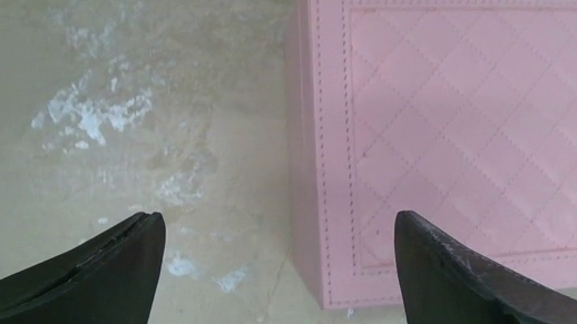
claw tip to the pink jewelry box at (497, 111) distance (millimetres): 158
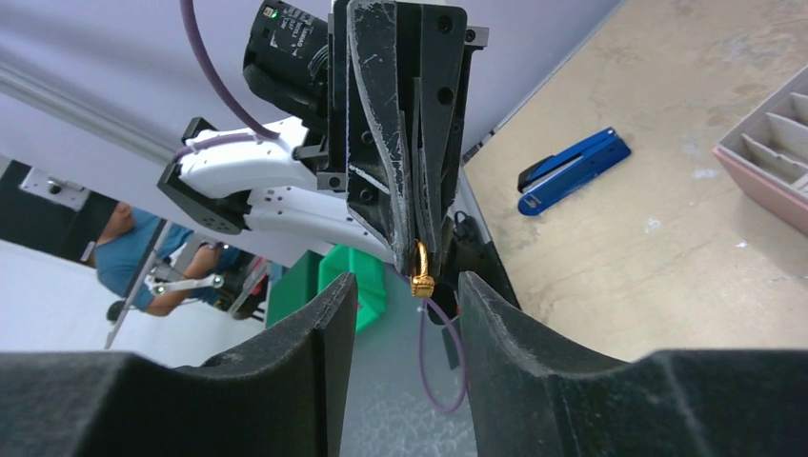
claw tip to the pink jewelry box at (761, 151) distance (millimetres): 323
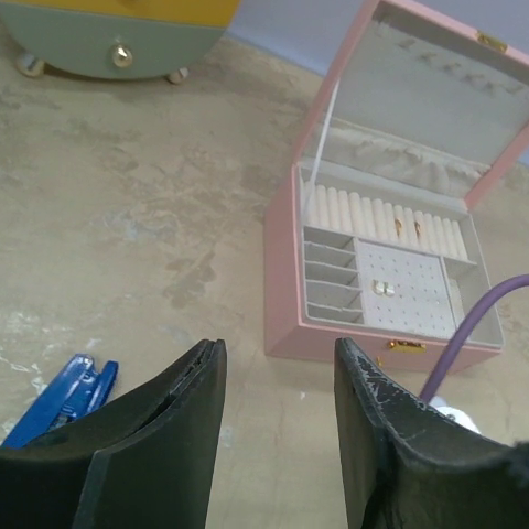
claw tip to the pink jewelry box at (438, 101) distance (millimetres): 386
